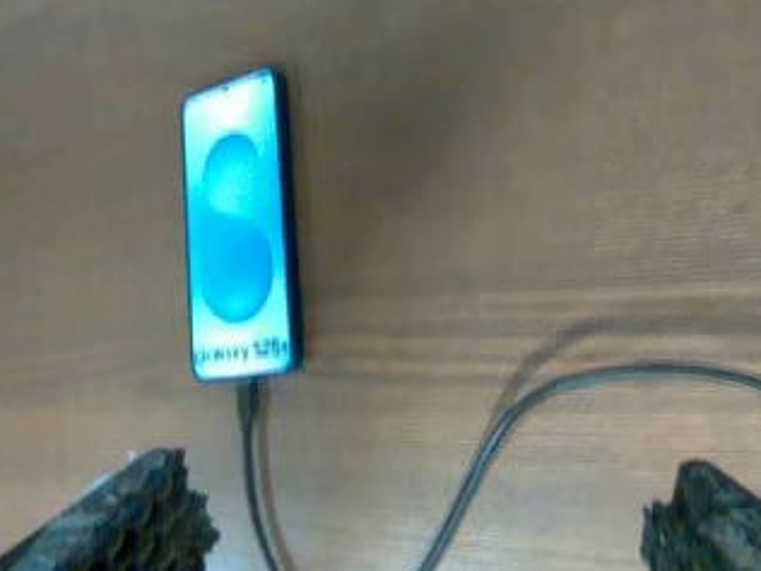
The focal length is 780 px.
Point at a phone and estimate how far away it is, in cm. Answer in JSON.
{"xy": [239, 222], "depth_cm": 41.1}
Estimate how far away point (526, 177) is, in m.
0.337
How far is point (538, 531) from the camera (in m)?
0.315
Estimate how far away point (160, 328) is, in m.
0.450
